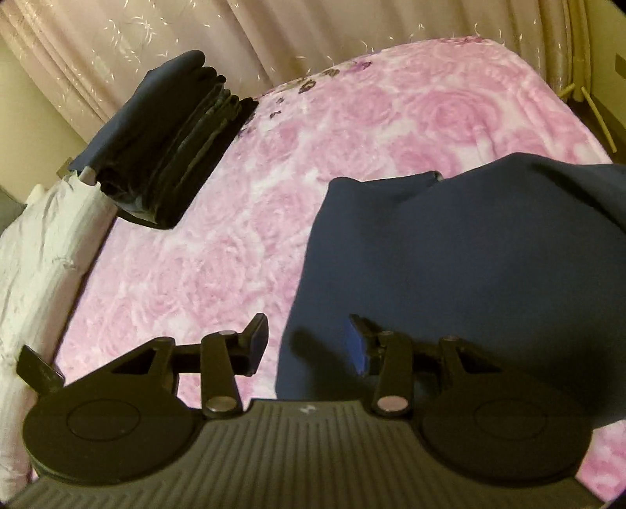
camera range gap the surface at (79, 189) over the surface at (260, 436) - 63cm
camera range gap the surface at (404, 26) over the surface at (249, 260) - 44cm
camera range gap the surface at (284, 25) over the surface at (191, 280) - 47cm
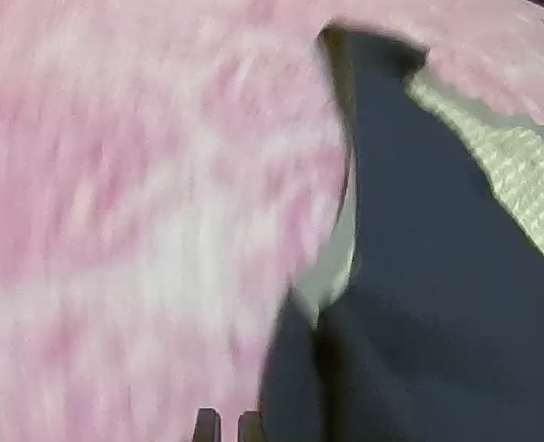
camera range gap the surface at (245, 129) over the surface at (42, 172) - 7cm
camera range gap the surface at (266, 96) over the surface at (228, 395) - 11cm
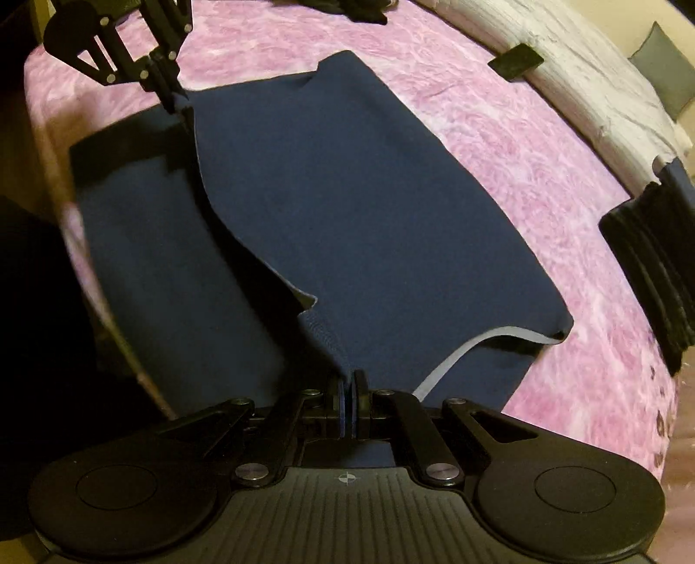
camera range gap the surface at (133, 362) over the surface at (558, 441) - 12cm
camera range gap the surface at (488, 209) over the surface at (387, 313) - 7cm
